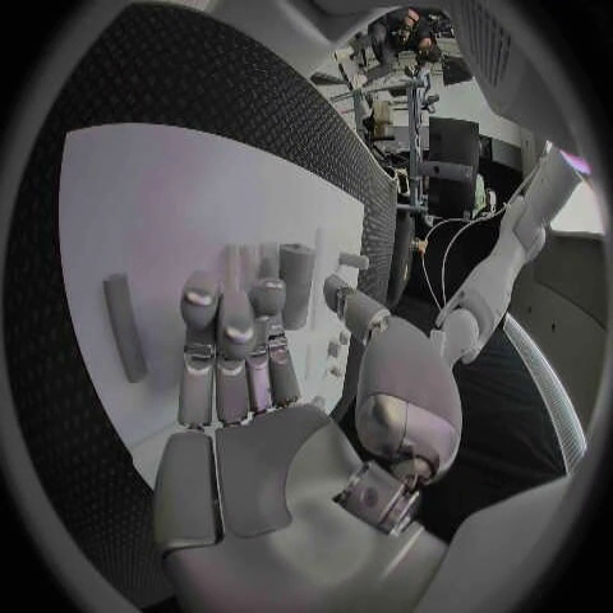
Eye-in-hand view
1. depth of the point at <404, 215>
Report lengths in cm. Number only.
114.5
2. What's the distance to the point at <299, 176> from the camera position (cm)? Number only.
16.1
3. distance camera the point at <157, 372>
Report lengths in cm. Number only.
9.1
4. Distance of the point at <318, 276> from the lens (cm)? Number only.
21.7
5. What's the spatial distance between the point at <202, 147> and the point at <299, 176> (cm)? Number only.
10.2
6. Which one is deeper in the image, the point at <401, 198> or the point at <300, 372>?
point at <401, 198>
